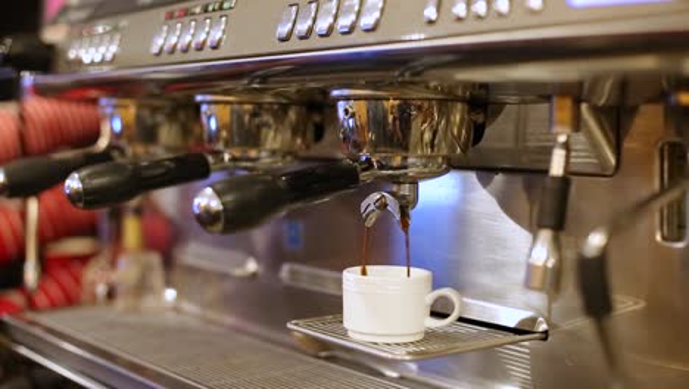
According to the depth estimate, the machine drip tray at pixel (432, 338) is 0.958m from the camera.
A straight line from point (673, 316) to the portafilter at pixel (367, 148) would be 0.240m long.
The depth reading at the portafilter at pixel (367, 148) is 0.946m.
